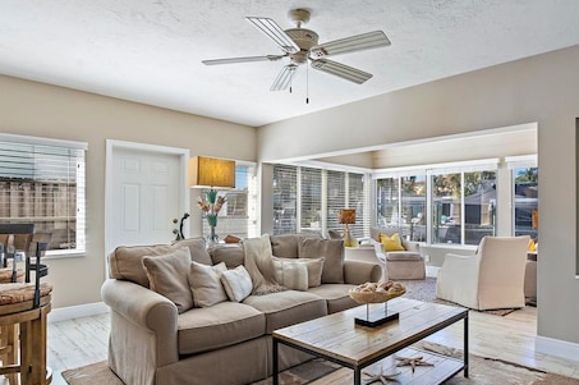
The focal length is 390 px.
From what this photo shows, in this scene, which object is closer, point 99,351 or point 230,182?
point 99,351

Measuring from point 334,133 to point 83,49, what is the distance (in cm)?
296

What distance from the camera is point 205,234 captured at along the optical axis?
5.83 meters

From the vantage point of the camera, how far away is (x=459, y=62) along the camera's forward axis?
3.57 metres

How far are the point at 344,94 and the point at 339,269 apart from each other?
2100mm

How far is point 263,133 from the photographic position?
20.9ft

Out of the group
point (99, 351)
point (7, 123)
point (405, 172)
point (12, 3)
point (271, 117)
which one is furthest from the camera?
point (405, 172)

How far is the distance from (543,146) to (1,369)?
13.7 ft

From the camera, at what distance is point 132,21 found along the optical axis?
118 inches

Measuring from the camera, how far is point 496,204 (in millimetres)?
6410

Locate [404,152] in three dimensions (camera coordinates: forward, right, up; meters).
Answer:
(7.82, 2.35, 0.80)

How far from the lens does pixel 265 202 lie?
6453 millimetres

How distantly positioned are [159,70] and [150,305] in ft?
8.28

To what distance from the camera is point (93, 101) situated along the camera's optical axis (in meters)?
4.83

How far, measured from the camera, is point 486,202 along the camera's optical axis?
658cm

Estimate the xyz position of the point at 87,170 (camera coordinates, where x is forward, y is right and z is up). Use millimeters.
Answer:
(4756, -2324, 245)

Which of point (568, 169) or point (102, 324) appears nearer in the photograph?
point (568, 169)

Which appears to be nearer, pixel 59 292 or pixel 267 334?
pixel 267 334

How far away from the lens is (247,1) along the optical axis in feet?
8.81

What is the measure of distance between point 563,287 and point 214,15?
3.53 m

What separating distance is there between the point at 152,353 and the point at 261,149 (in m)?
4.39

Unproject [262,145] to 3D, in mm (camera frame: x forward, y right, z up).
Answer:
(6389, -414, 756)

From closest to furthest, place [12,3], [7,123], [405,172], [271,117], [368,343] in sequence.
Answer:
[368,343]
[12,3]
[7,123]
[271,117]
[405,172]
